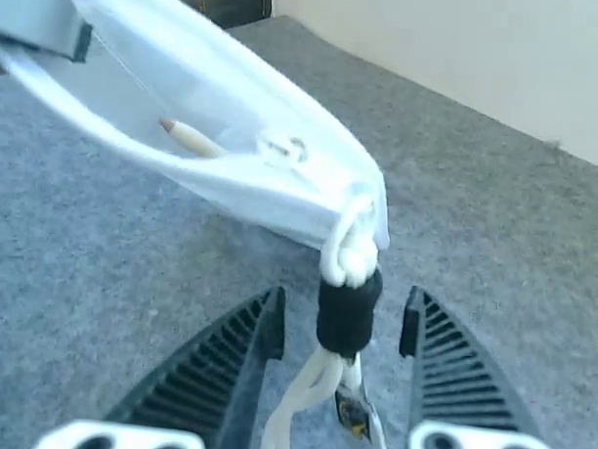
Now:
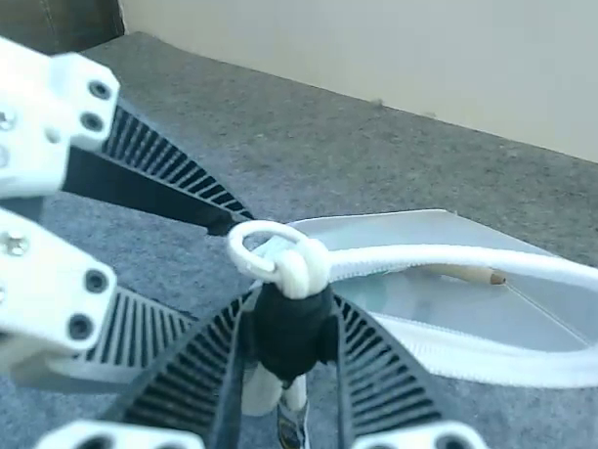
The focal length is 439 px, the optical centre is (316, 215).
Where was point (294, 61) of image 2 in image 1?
[456, 75]
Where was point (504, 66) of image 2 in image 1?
out of view
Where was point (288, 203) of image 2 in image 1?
[435, 262]
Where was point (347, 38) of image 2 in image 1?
[534, 61]
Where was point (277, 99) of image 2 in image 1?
[429, 118]
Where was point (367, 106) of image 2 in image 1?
[539, 146]
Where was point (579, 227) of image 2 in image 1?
out of view
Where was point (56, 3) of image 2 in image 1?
out of view
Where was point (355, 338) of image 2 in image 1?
on the gripper
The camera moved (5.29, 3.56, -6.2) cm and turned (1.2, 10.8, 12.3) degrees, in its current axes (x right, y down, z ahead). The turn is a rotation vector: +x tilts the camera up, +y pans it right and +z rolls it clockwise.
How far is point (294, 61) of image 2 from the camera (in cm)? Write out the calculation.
Match in image 1: (456, 75)
Lens distortion: small
Corrected for the turn = (456, 75) rotated by (-1.2, -10.8, -12.3) degrees = (339, 73)
Shift in x = 339 - 294 = 45 px
Pixels from centre = 339 - 316 = 23 px
Depth = (focal length * move right - pixels from centre * move ahead) / shift = (439 * 5.29 - 23 * (-6.2)) / 45 = (2322.31 - (-142.6)) / 45 = 2464.91 / 45 = 54.8 cm
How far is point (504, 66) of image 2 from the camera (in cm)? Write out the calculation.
Match in image 1: out of view, so can't triangulate
Estimated depth ~ 42.6 cm
